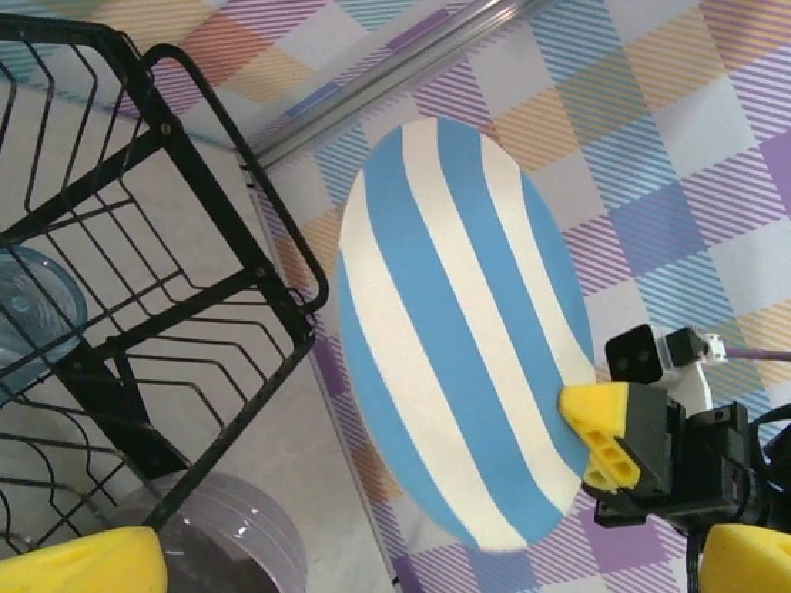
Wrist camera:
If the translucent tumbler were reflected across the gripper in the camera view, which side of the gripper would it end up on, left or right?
right
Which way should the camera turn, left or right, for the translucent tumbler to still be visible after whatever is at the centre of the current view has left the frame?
left
